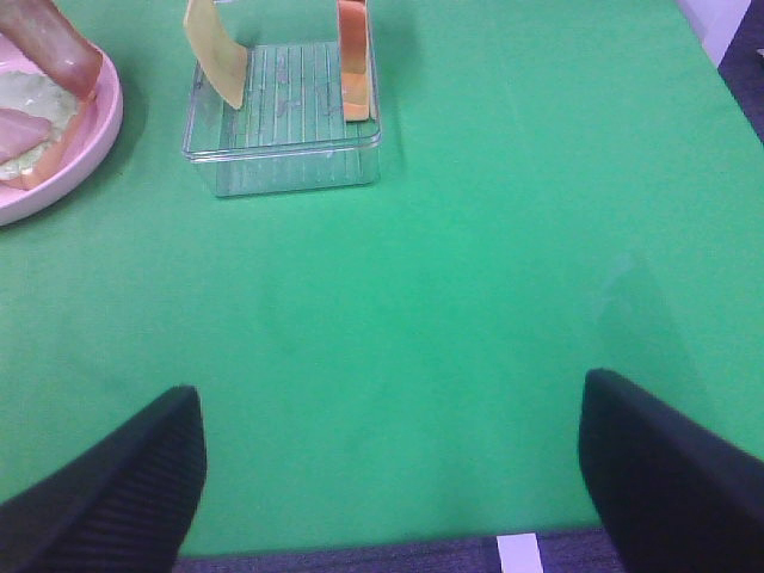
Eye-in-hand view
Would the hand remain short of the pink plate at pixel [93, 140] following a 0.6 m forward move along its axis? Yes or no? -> no
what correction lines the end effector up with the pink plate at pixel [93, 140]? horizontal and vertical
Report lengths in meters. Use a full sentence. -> The horizontal and vertical correction to target the pink plate at pixel [93, 140] is 0.201 m left and 0.001 m up.
